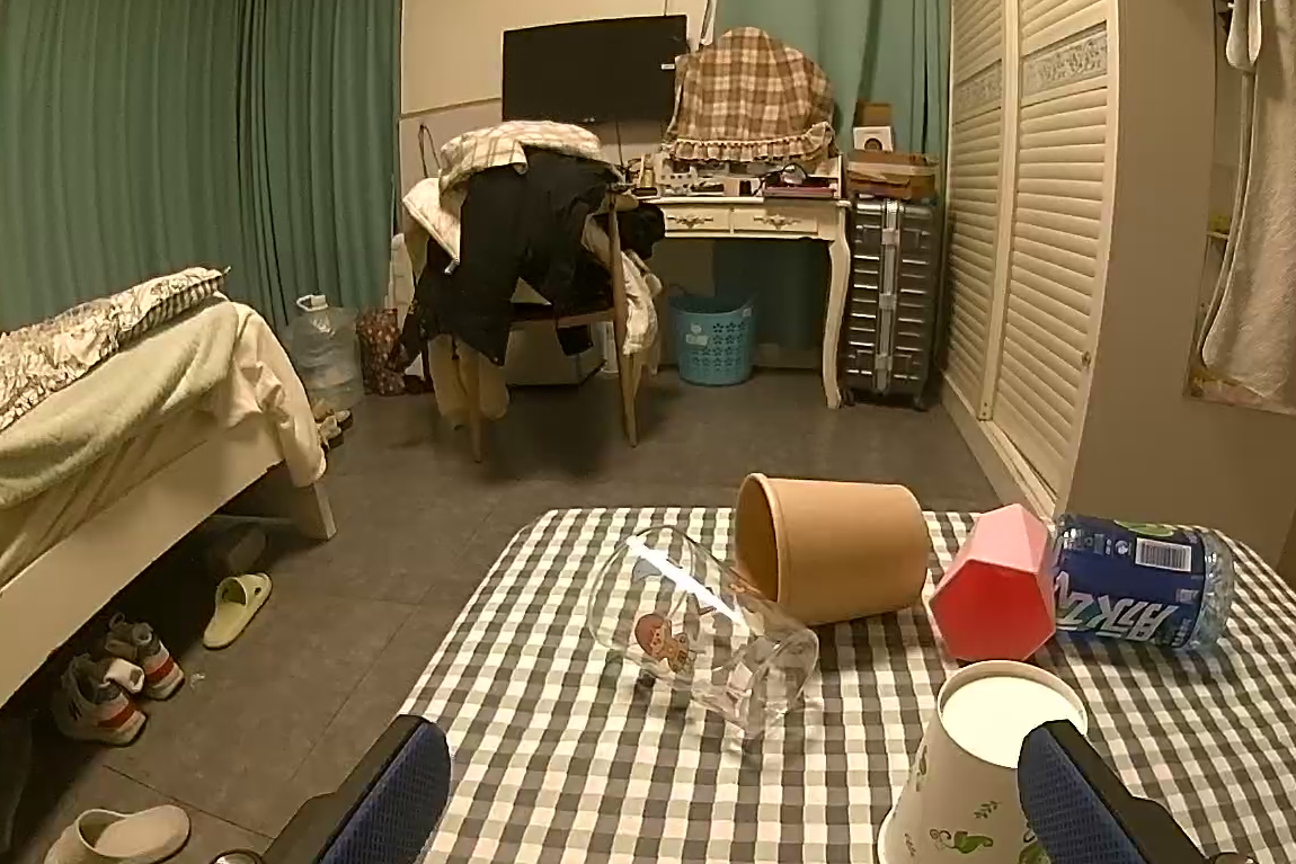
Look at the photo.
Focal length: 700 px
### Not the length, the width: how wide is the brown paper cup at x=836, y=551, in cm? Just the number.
7.4

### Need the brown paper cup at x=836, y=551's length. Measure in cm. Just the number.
11.1

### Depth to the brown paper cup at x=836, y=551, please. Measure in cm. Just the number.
34.2

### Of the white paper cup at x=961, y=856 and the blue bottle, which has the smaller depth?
white paper cup

